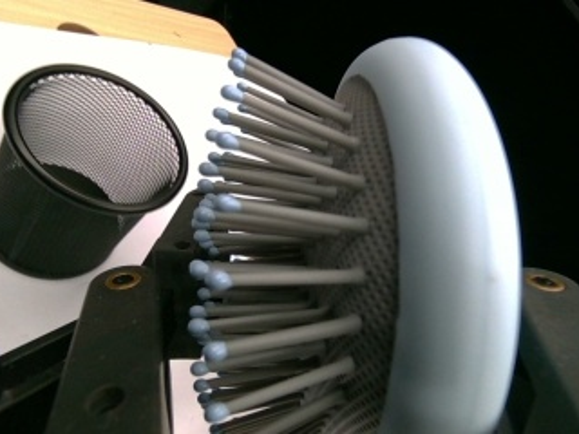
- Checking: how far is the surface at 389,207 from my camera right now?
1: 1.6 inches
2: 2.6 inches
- 2: 2.6 inches
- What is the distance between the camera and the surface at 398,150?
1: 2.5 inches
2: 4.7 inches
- 1: 2.5 inches
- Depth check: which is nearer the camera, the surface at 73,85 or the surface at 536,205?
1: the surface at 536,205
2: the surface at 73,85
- 2: the surface at 73,85
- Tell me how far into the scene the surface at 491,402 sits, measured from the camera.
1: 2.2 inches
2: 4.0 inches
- 1: 2.2 inches
